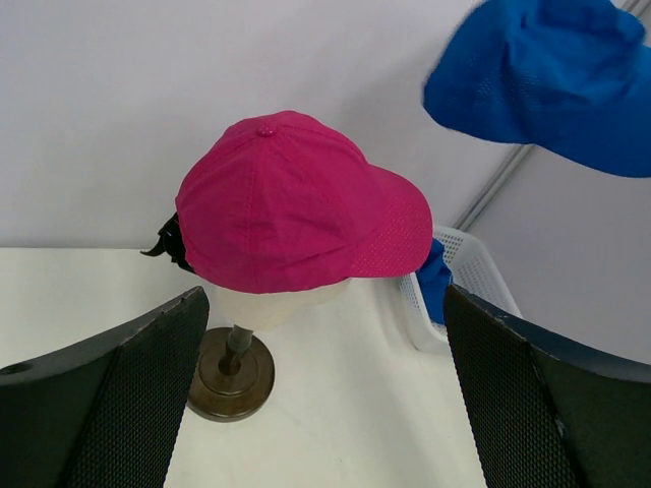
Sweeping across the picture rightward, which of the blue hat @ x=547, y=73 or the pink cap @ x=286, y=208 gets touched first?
the pink cap
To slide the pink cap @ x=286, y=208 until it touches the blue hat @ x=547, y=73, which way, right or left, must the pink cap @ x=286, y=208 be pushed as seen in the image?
right
